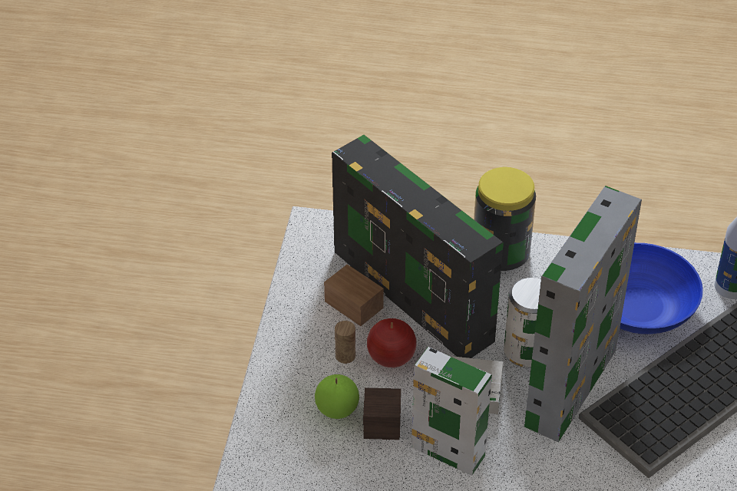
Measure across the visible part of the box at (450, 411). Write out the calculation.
Real span ≈ 10.0 cm
Edge pixels: (413, 408), (487, 414)
Span in pixels = √((487 - 413)² + (414 - 408)²) = 74 px
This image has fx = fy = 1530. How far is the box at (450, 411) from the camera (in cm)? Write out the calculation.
Distance from the camera = focal length × real span / span in pixels = 1530 × 10.0 / 74 = 206.8 cm
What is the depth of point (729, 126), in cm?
359.0
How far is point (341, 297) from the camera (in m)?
2.20
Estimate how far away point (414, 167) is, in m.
3.49
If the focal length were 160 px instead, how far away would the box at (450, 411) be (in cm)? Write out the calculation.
Distance from the camera = focal length × real span / span in pixels = 160 × 10.0 / 74 = 21.6 cm
